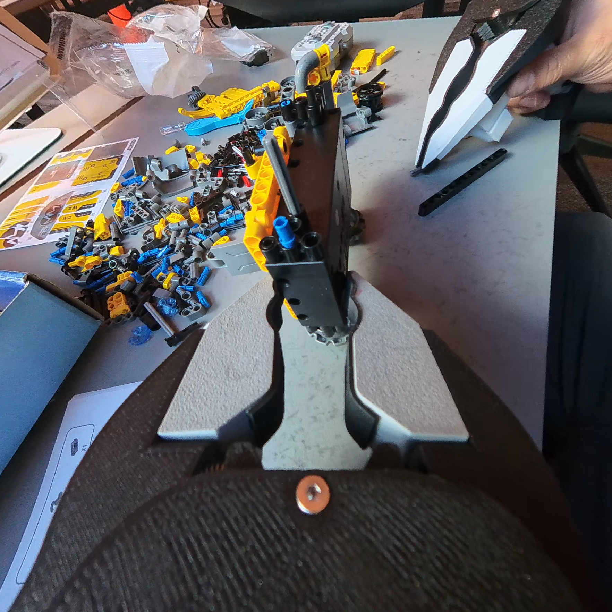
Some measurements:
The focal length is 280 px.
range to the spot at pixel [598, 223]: 288mm
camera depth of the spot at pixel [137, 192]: 289mm
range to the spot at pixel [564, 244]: 285mm
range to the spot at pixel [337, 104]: 313mm
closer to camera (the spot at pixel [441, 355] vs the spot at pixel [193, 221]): the spot at pixel [441, 355]
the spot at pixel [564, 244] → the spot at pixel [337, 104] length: 292mm
